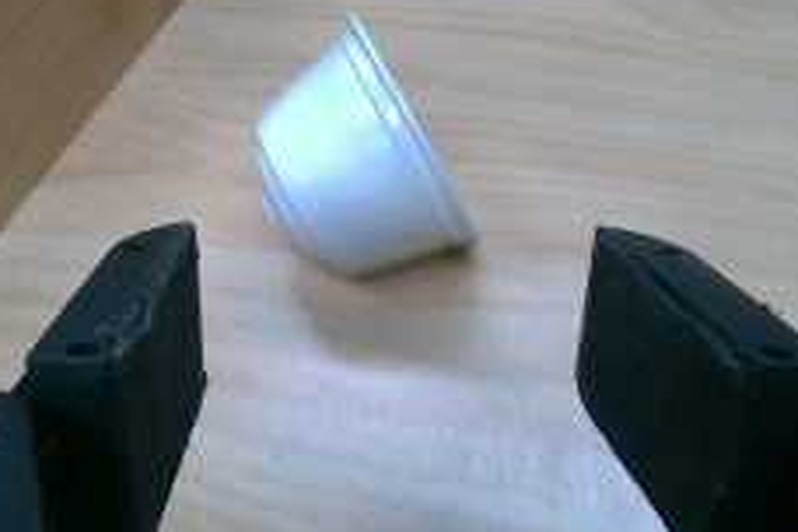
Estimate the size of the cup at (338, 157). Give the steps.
Actual span ≈ 4.3 cm
Edges: (295, 79), (399, 265)
Span in the image = √((399 - 295)² + (265 - 79)²) = 213 px
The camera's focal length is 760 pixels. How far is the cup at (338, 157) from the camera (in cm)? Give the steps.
Distance from the camera = focal length · actual span / span in the image = 760 · 4.3 / 213 = 15.3 cm
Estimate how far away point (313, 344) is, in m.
0.160
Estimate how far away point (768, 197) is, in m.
0.168
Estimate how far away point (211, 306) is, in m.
0.169
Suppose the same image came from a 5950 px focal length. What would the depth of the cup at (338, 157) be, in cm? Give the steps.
Distance from the camera = focal length · actual span / span in the image = 5950 · 4.3 / 213 = 120.1 cm
